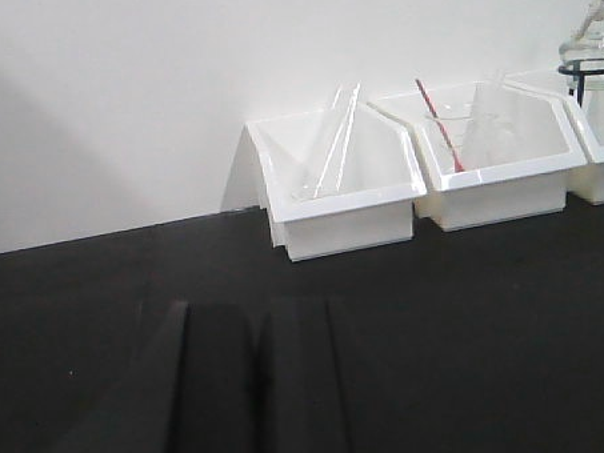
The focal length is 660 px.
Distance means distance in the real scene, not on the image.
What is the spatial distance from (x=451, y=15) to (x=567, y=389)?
52.9cm

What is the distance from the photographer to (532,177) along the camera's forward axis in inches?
26.10

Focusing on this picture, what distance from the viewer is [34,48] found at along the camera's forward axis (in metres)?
0.743

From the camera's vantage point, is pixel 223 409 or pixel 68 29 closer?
pixel 223 409

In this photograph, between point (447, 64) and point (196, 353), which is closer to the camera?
point (196, 353)

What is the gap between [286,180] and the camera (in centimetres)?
81.1

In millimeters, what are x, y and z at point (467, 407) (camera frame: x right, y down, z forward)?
(101, 110, 425)

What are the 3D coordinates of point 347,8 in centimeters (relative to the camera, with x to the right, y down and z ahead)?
(5.5, -26.5, 79.0)

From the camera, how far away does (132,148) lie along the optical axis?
2.629ft

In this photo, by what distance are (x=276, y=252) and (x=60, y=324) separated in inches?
8.82

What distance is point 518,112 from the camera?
2.430 ft

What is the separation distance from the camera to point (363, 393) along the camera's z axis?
0.298ft

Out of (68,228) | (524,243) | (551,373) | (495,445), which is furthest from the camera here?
(68,228)

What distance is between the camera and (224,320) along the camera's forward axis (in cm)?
10.9

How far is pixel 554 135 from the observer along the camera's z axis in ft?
2.216

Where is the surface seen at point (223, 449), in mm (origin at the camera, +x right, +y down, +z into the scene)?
(-10, 27, 81)

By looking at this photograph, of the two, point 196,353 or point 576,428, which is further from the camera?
point 576,428

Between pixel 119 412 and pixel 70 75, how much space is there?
750 millimetres

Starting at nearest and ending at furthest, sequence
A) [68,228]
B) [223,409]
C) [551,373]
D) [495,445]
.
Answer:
[223,409] < [495,445] < [551,373] < [68,228]

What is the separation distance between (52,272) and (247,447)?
703 mm

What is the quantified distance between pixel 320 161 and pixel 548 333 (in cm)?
39.9

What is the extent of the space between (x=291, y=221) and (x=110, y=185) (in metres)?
0.300

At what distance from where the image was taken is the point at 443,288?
1.875ft
